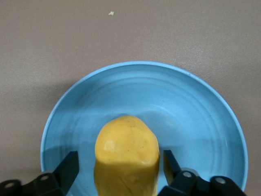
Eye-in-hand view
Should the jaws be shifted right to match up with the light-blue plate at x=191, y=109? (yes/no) yes
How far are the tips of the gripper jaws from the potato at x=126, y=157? 0.045 m
